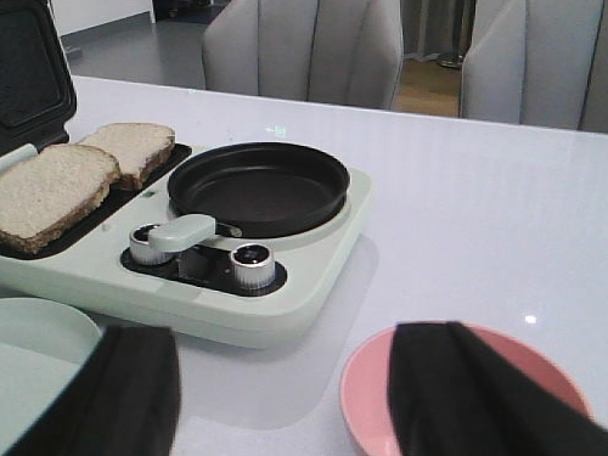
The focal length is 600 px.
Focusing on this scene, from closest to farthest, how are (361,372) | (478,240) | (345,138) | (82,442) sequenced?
(82,442) → (361,372) → (478,240) → (345,138)

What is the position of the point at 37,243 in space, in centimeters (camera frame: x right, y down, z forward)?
(-20.8, 1.2, 45.9)

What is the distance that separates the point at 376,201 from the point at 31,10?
0.422 m

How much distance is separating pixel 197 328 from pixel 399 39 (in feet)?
3.193

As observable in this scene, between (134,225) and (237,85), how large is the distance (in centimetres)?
98.9

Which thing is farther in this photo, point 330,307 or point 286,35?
point 286,35

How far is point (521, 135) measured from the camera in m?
0.833

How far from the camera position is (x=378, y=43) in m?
1.253

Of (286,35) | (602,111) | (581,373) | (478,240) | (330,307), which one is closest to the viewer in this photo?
(581,373)

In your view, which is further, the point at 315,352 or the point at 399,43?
the point at 399,43

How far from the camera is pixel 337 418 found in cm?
40.0

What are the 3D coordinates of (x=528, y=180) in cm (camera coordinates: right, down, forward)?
(25.9, -5.6, 71.2)

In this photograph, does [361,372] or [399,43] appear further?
[399,43]

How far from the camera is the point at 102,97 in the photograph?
99.5 centimetres

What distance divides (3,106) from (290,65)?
919mm

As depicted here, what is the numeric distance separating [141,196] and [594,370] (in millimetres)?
392

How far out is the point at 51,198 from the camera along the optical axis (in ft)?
1.665

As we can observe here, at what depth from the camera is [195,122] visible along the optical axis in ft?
2.926

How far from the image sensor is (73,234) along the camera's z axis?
0.487 m

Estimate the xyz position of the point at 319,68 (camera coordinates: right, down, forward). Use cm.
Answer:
(3.6, -37.7, 140.8)

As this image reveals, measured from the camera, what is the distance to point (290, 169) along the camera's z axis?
59.6 centimetres

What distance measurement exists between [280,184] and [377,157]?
0.231m

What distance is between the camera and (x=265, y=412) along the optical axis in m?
0.403
